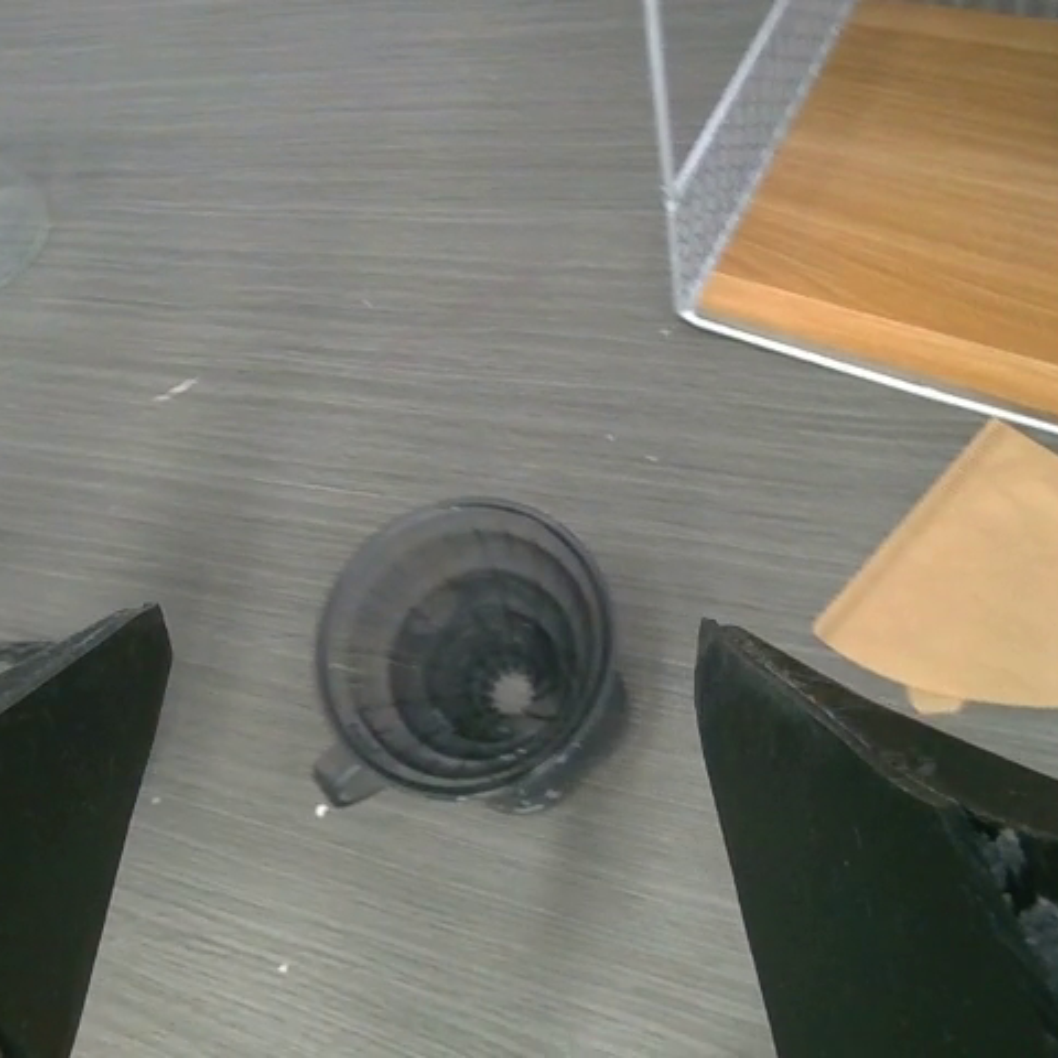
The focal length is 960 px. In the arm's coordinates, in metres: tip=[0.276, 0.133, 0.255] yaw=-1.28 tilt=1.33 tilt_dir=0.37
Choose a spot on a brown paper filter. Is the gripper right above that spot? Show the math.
Brown paper filter: pixel (1039, 600)
Going straight down, the gripper lands at: (635, 837)
Gap right in the image ≈ 0.155 m
Gap up in the image ≈ 0.078 m
Image right, in the arm's axes = (cos(yaw), sin(yaw)) = (cos(-1.28), sin(-1.28)) = (0.287, -0.958)
Image up, in the arm's axes = (-sin(yaw), cos(yaw)) = (0.958, 0.287)
Move = gap right * image right + gap up * image up = 0.155 * (0.287, -0.958) + 0.078 * (0.958, 0.287) = (0.119, -0.126) m
Target = tip + move = (0.276, 0.133) + (0.119, -0.126) = (0.395, 0.007) m
Length of the move = sqrt(0.119^2 + (-0.126)^2) = 0.173 m
Lined up (within 0.02 m)? 0.173 >= 0.02, so no
